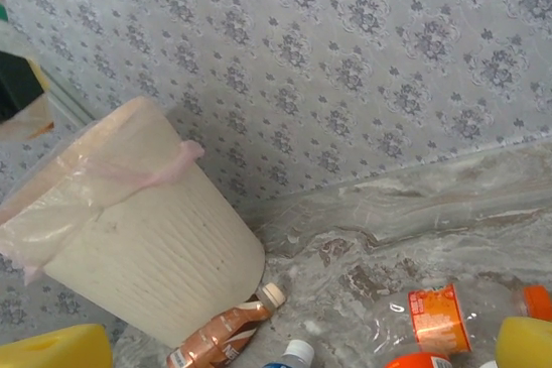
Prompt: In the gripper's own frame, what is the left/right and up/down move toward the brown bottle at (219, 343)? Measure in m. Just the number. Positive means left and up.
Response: [0.099, -0.304]

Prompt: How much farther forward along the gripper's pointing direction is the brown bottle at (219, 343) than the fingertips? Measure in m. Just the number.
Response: 0.288

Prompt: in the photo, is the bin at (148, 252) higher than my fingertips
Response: yes

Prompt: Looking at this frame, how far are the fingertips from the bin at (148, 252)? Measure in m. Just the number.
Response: 0.409

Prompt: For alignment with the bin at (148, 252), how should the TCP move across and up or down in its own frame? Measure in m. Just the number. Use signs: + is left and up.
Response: [0.177, -0.189]

